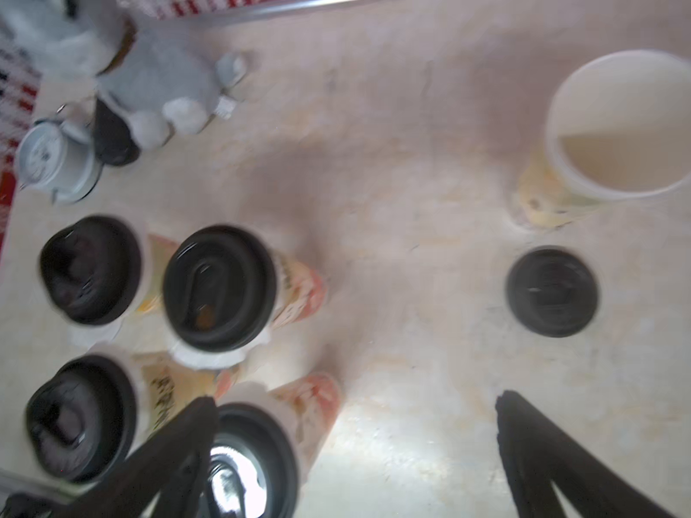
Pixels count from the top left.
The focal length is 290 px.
Compared with the fingertips, the lidded cup at pixel (x=249, y=462) sits off to the side by three inches left.
To face the lidded cup at pixel (x=249, y=462) head-on, the arm should shift in its camera frame down.
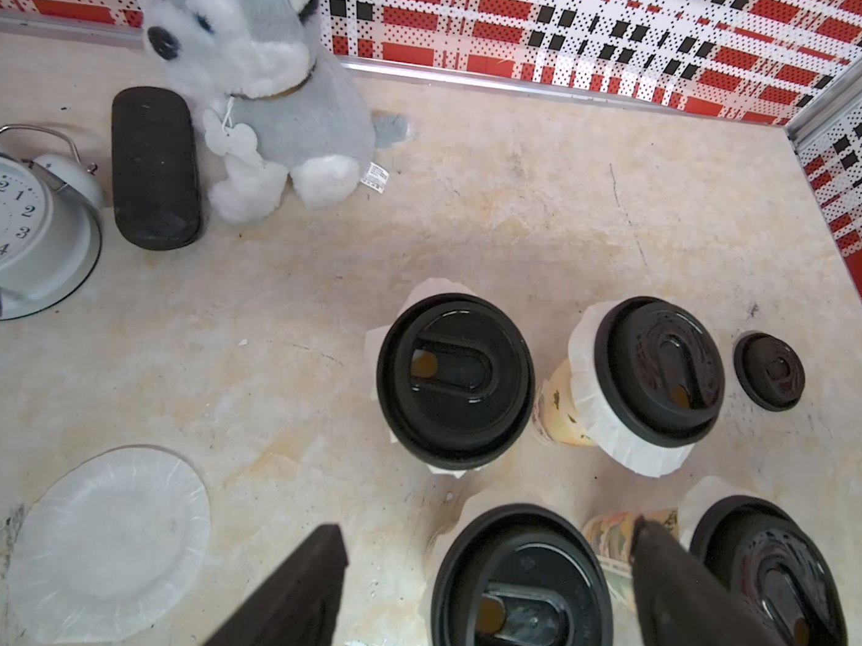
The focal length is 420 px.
Compared with the fingertips, the black case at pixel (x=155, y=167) sits off to the side by twelve inches left.
To face the black case head-on, the arm should shift in its camera frame up.
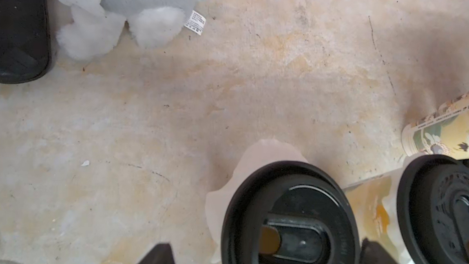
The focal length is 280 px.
Compared with the fingertips, the lidded cup at pixel (x=315, y=198) sits off to the side by one inch right.
